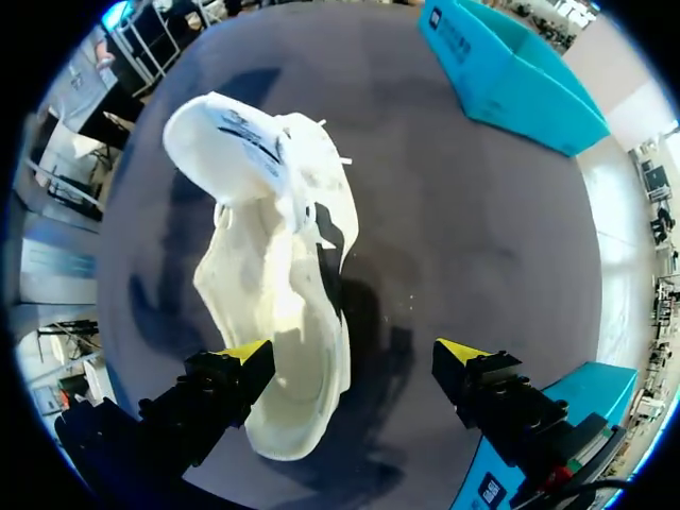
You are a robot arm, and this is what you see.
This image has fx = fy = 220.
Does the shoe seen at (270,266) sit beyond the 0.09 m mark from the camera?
Yes.
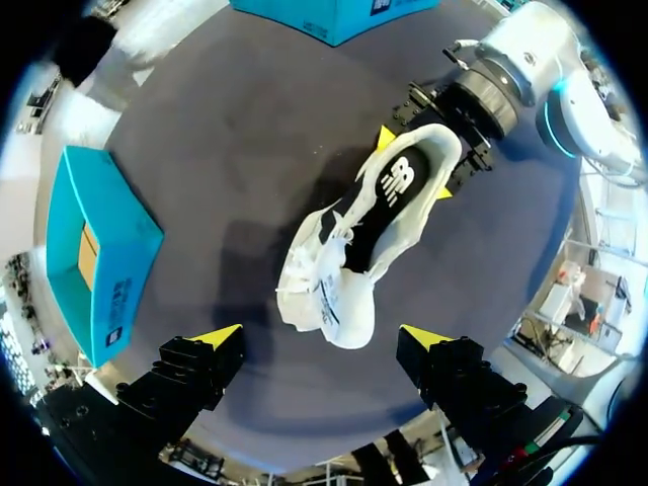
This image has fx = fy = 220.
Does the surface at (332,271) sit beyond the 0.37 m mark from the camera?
No.
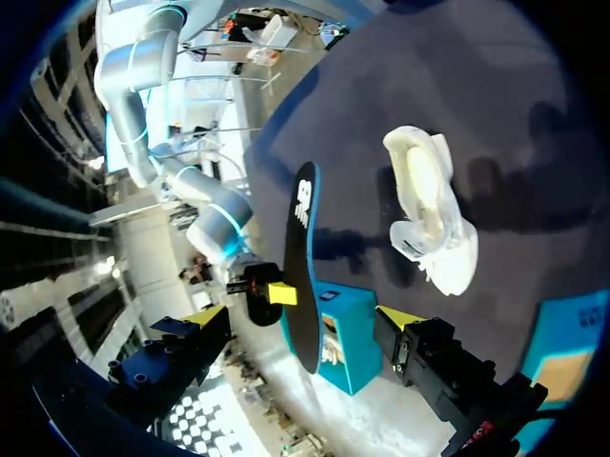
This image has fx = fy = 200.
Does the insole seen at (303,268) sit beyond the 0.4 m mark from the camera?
No.
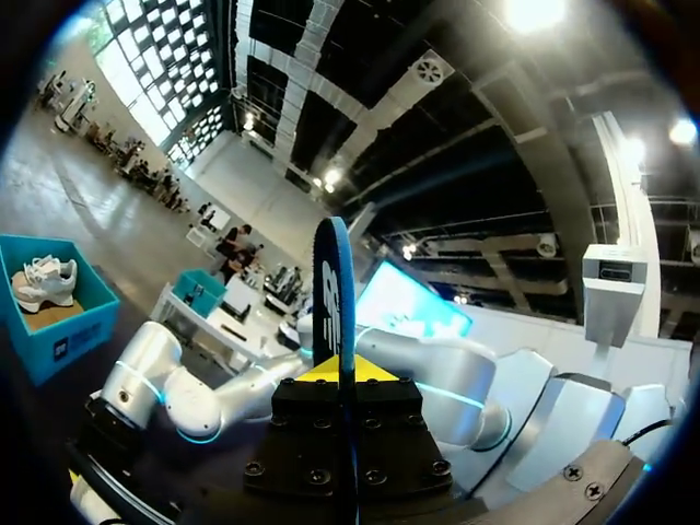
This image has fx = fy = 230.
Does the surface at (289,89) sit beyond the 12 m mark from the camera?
No.
